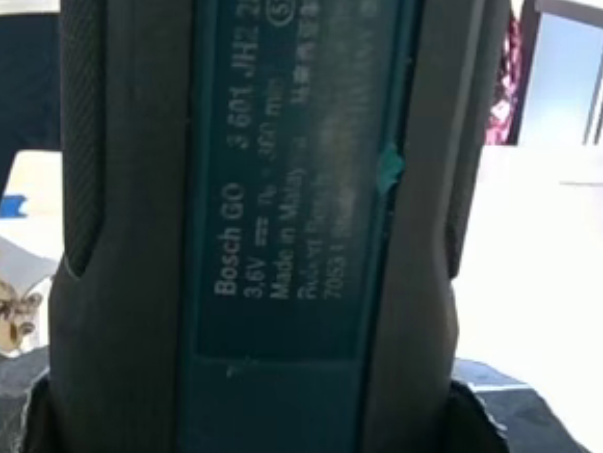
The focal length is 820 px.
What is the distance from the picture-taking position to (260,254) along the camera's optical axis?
0.061 meters

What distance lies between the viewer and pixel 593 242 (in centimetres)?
56.3

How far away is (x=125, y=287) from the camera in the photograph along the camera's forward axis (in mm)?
62

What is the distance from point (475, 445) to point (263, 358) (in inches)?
0.87

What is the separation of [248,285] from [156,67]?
0.017m

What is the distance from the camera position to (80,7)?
0.061 meters

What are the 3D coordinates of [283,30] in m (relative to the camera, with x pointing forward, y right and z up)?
(0.058, -0.001, 0.014)

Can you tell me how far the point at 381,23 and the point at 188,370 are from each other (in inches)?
1.16

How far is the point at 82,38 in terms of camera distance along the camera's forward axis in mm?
61

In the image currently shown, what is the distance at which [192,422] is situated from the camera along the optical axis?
0.064m

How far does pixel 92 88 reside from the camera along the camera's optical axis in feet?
0.200

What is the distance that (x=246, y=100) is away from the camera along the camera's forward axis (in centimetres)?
5.9

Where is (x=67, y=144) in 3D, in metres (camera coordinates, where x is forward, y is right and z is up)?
(0.064, -0.019, 0.007)

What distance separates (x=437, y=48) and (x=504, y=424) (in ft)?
0.105

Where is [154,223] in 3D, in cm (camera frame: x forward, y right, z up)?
(6.0, -1.1, 0.0)

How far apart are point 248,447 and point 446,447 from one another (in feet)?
0.072

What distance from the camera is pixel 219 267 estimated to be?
61mm
